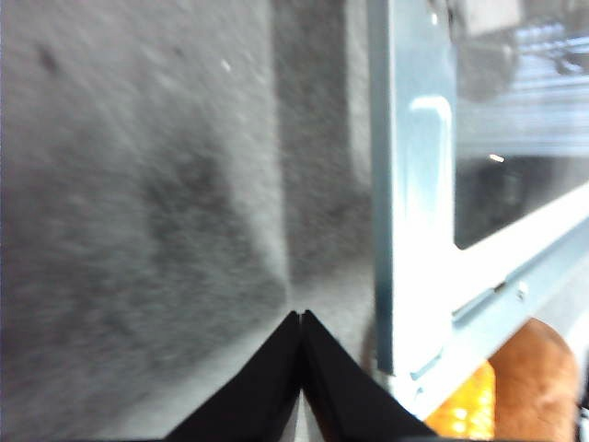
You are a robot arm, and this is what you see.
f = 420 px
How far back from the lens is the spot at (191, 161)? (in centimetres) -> 10.8 cm or so.
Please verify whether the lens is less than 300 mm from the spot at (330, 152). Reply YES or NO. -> YES
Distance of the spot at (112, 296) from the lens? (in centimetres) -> Roughly 9.8 cm.
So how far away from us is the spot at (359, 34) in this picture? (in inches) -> Approximately 5.8 in.
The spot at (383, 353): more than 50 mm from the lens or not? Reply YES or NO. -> YES
